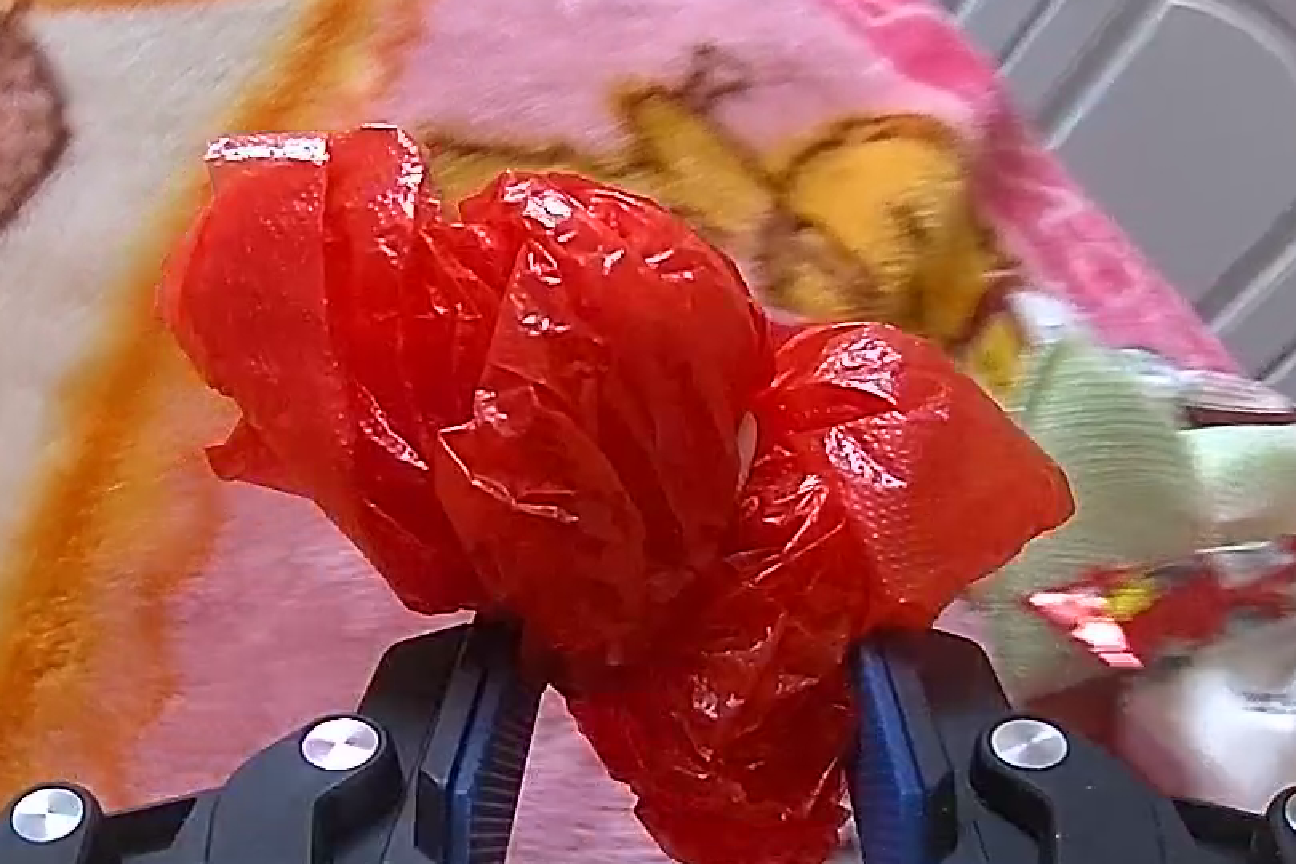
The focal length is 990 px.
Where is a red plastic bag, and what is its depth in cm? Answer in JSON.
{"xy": [533, 397], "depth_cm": 8.5}
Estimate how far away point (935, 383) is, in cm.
10.7
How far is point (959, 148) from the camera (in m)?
0.34
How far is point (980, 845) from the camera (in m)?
0.07
